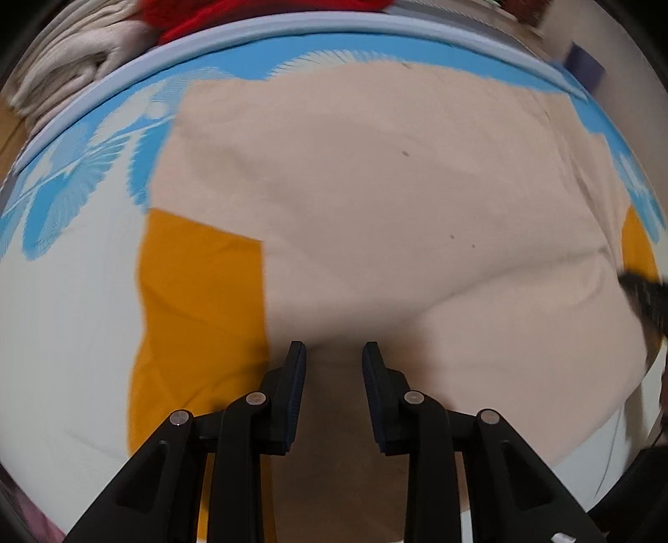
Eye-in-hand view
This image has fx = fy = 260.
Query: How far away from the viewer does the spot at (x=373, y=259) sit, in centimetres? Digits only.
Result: 14.4
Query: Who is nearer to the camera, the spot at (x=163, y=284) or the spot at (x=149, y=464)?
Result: spot at (x=149, y=464)
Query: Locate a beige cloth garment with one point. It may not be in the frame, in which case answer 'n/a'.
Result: (x=397, y=201)
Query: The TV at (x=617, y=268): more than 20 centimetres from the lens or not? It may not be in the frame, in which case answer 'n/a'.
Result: n/a
